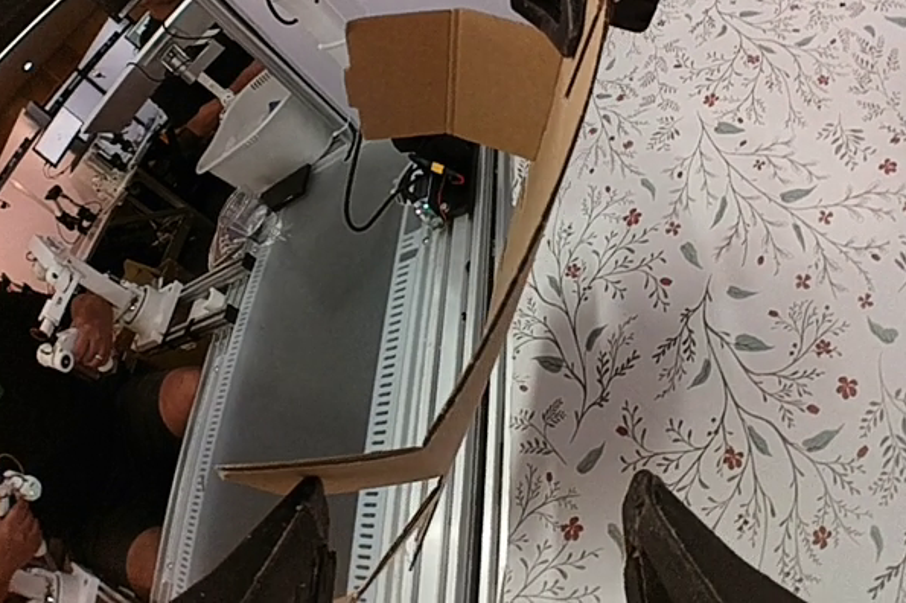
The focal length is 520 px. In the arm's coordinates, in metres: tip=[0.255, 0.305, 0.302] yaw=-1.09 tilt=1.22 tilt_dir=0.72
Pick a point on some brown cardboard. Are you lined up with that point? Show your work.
Brown cardboard: at (431, 70)
Spot straight below the gripper: (713, 551)
Error right in the image ~ -0.026 m
Error up in the image ~ 0.192 m
Image right, in the arm's axes = (cos(yaw), sin(yaw)) = (cos(-1.09), sin(-1.09)) = (0.462, -0.887)
Image up, in the arm's axes = (-sin(yaw), cos(yaw)) = (0.887, 0.462)
Move = error right * image right + error up * image up = -0.026 * (0.462, -0.887) + 0.192 * (0.887, 0.462) = (0.158, 0.112) m
Target = tip + move = (0.255, 0.305) + (0.158, 0.112) = (0.413, 0.417) m
Distance to move = sqrt(0.158**2 + 0.112**2) = 0.194 m
Lined up (within 0.02 m)? 0.194 >= 0.02, so no
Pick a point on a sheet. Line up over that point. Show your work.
Sheet: at (736, 317)
Spot straight below the gripper: (713, 551)
Error right in the image ~ 0.056 m
Error up in the image ~ 0.170 m
Image right, in the arm's axes = (cos(yaw), sin(yaw)) = (cos(-1.09), sin(-1.09)) = (0.462, -0.887)
Image up, in the arm's axes = (-sin(yaw), cos(yaw)) = (0.887, 0.462)
Move = error right * image right + error up * image up = 0.056 * (0.462, -0.887) + 0.170 * (0.887, 0.462) = (0.177, 0.029) m
Target = tip + move = (0.255, 0.305) + (0.177, 0.029) = (0.432, 0.334) m
Distance to move = sqrt(0.177**2 + 0.029**2) = 0.179 m
Lined up to begin with (within 0.02 m)? 0.179 >= 0.02, so no
